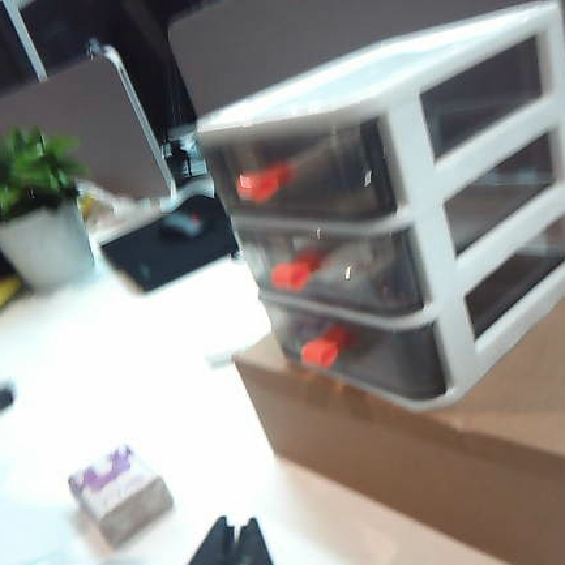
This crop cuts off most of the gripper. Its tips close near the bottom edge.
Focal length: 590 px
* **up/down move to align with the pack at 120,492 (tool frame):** 0.245 metres down
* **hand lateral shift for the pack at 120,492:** 0.118 metres to the left
